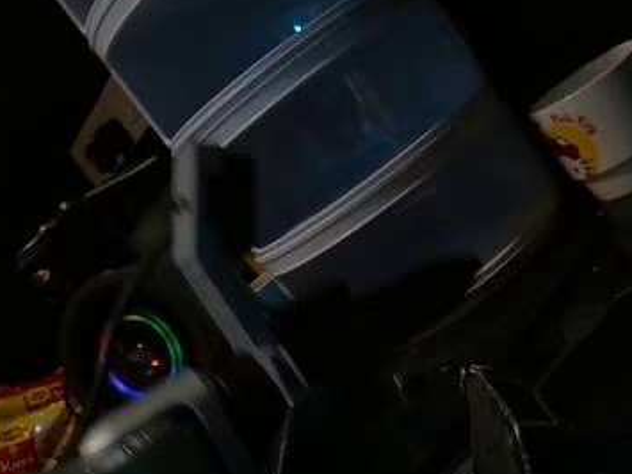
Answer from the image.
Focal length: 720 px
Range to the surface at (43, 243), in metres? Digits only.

0.688

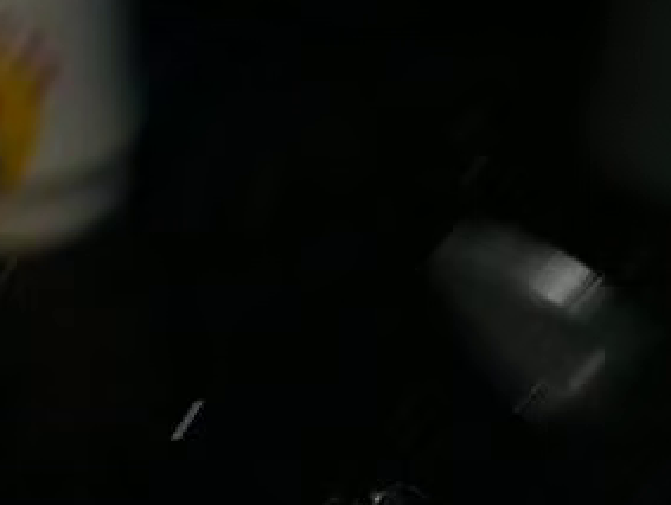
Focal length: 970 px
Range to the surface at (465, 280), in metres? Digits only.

0.245

